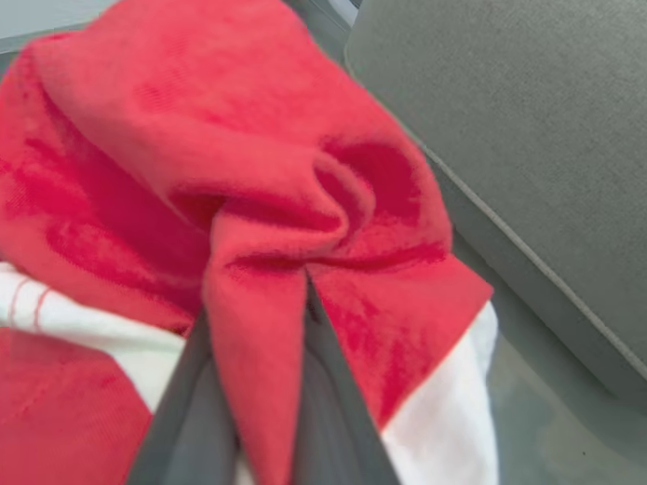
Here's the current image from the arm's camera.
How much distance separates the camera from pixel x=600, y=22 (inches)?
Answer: 14.2in
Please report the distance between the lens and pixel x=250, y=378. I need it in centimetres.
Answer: 6.9cm
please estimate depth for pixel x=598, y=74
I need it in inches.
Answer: 14.5in
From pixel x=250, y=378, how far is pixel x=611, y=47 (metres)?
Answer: 0.400m
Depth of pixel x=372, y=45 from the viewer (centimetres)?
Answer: 50.6cm
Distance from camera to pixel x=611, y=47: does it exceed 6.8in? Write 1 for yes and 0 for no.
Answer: 1
